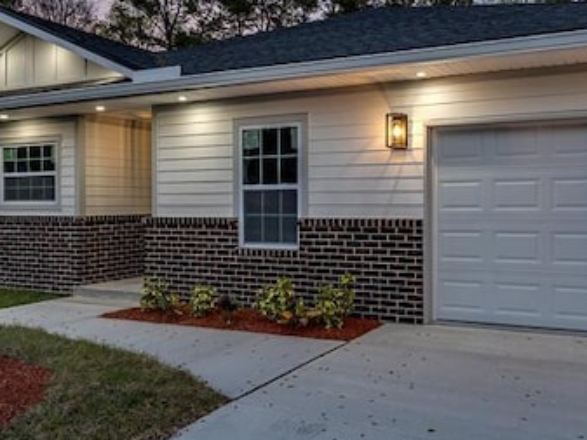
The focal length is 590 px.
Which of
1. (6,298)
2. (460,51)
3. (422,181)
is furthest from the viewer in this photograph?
(6,298)

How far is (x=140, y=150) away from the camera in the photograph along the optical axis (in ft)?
32.5

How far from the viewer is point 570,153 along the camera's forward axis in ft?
17.5

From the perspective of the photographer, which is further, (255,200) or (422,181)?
(255,200)

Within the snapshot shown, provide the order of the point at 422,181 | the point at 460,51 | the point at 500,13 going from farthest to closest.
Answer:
the point at 500,13 → the point at 422,181 → the point at 460,51

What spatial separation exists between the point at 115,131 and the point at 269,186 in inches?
140

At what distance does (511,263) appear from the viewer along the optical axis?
5679mm

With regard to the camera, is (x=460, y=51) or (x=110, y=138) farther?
(x=110, y=138)

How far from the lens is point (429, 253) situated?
609 cm

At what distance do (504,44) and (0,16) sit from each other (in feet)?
24.4

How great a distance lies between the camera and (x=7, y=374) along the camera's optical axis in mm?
4575

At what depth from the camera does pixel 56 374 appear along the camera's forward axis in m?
4.65

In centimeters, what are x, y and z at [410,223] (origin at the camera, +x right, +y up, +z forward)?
(123, -3, 610)

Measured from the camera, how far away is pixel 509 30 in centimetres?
562

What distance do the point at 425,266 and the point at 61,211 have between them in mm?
5733

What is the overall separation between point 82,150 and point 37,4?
16486 mm

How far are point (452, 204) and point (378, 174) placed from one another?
2.76ft

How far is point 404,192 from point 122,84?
3.67 m

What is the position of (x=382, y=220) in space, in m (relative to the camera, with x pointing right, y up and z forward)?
(0.96, 0.00, 6.26)

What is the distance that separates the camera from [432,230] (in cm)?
608

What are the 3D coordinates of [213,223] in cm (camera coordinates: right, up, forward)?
(-96, -4, 748)

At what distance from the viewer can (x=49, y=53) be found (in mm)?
9423
